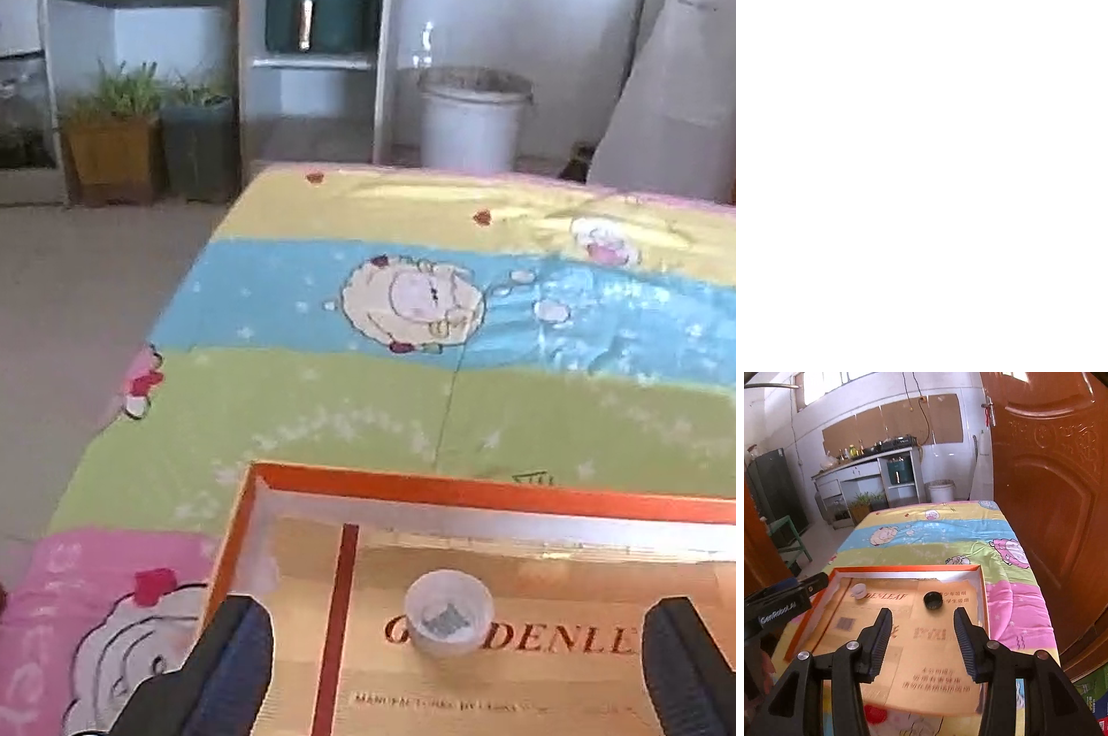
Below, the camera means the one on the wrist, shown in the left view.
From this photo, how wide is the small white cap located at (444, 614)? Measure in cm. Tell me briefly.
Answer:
Looks like 3.1 cm.
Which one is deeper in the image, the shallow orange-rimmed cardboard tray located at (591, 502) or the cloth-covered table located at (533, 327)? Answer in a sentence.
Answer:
That's the cloth-covered table.
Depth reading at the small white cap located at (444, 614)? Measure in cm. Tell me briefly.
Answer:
Depth: 24.0 cm.
